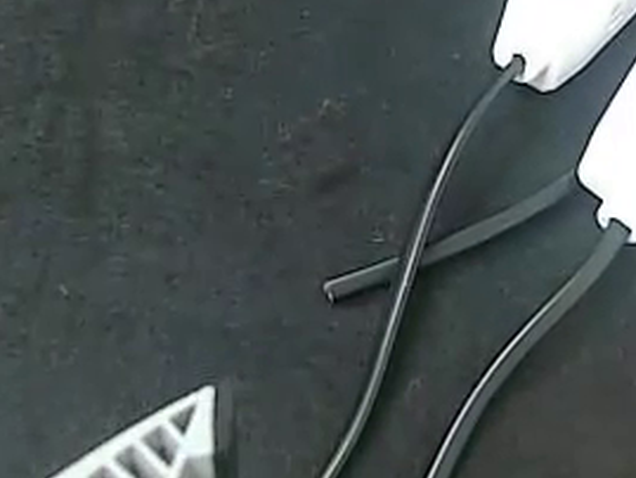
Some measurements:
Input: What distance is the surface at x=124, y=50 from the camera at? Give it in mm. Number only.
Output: 261
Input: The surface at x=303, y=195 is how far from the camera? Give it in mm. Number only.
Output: 246
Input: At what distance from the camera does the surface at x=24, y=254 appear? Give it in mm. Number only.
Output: 232
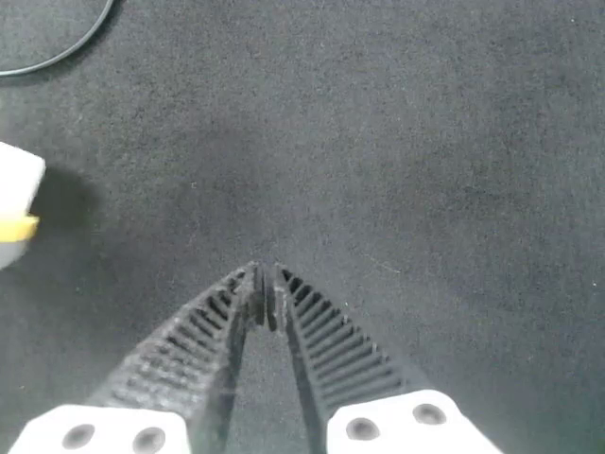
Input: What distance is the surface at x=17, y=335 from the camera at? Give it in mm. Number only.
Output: 197
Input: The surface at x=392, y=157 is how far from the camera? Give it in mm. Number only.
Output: 201
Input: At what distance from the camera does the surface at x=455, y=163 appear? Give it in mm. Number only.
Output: 201
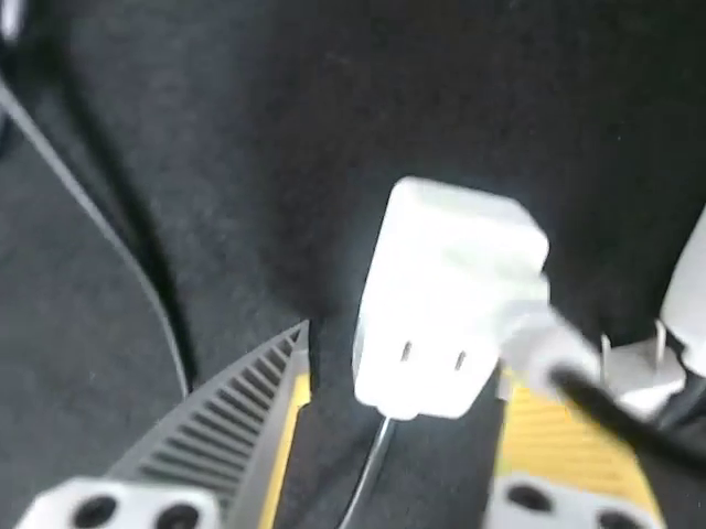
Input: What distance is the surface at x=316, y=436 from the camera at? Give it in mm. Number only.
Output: 144
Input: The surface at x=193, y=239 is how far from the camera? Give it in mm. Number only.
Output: 111
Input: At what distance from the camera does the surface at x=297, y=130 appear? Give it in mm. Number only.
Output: 100
